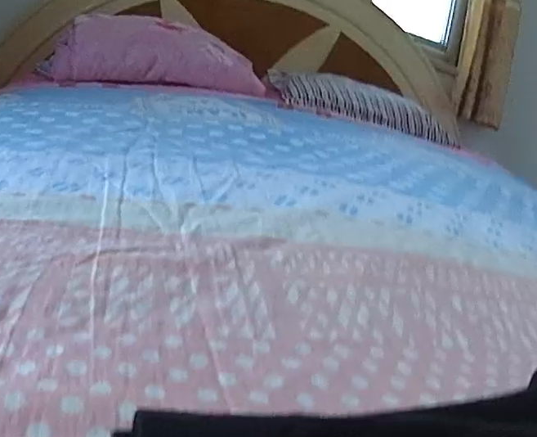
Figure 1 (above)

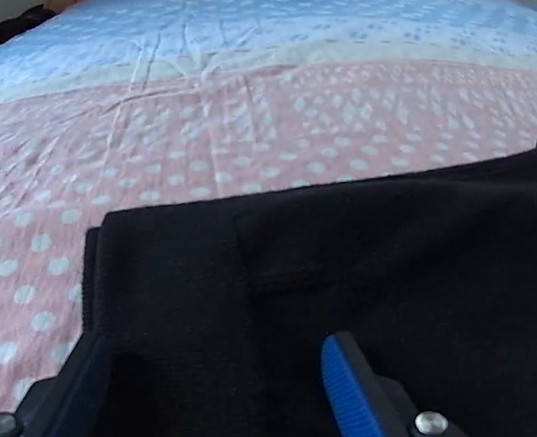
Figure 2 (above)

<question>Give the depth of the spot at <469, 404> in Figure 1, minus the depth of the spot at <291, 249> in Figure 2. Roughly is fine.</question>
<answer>0.09 m.</answer>
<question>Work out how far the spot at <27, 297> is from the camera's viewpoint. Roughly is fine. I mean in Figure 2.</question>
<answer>~0.15 m.</answer>
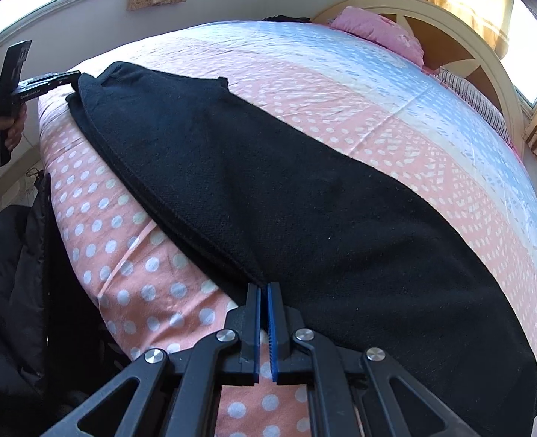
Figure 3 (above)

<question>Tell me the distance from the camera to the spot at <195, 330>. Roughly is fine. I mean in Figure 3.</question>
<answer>~0.12 m.</answer>
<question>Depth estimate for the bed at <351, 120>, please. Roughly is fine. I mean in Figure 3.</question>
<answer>~0.27 m.</answer>
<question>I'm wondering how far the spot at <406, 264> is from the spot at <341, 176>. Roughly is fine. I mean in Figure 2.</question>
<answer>~0.09 m.</answer>
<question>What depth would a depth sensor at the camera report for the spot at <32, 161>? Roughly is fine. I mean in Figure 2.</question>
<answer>~0.24 m.</answer>
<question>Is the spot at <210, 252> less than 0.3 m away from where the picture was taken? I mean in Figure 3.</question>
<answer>Yes.</answer>
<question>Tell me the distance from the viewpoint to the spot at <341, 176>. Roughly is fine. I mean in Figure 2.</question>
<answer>~0.22 m.</answer>
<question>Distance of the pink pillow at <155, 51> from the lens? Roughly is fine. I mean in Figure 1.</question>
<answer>~1.35 m.</answer>
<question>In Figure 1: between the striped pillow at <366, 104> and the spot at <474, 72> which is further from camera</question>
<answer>The spot at <474, 72>.</answer>
